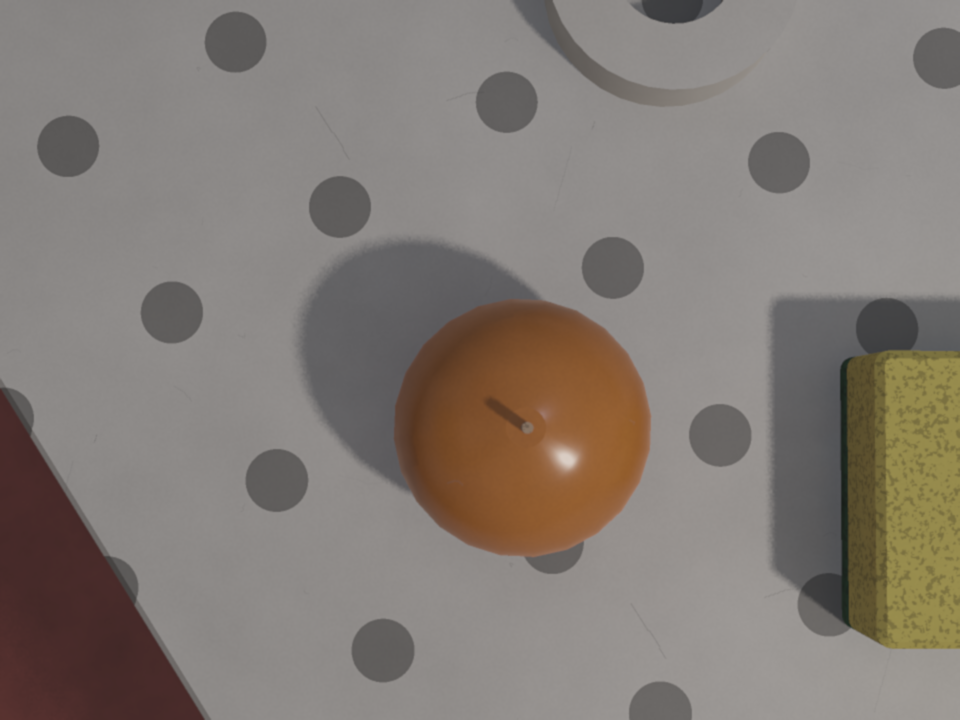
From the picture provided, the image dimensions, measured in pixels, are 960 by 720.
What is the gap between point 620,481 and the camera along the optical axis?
1.021 feet

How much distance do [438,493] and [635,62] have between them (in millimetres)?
124

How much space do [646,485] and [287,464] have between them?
9.7cm

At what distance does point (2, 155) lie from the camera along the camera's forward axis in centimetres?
36.3

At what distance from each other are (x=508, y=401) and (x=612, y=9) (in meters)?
0.113

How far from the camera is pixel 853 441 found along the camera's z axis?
0.345 meters

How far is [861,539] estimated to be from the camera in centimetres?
33.8

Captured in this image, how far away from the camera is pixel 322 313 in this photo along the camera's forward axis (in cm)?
36.1

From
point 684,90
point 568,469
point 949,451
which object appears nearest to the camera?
point 568,469

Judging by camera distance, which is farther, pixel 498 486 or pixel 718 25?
pixel 718 25

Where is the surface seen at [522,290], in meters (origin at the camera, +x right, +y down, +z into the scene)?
(0.012, -0.019, 0.361)

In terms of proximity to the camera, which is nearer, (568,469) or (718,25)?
(568,469)

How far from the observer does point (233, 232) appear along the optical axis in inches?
14.24

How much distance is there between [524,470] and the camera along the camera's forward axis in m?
0.301

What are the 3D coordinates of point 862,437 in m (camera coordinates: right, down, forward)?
(0.097, 0.020, 0.337)

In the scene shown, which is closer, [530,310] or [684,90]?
[530,310]

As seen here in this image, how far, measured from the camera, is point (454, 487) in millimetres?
307

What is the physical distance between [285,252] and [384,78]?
5.5 cm

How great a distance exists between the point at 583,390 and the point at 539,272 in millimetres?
65

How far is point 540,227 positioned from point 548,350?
0.213 feet

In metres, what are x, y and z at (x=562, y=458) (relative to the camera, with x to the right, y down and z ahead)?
(0.019, 0.022, 0.302)

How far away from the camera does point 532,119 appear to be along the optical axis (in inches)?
14.29

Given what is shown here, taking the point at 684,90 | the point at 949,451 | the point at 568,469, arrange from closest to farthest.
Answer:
the point at 568,469 < the point at 949,451 < the point at 684,90
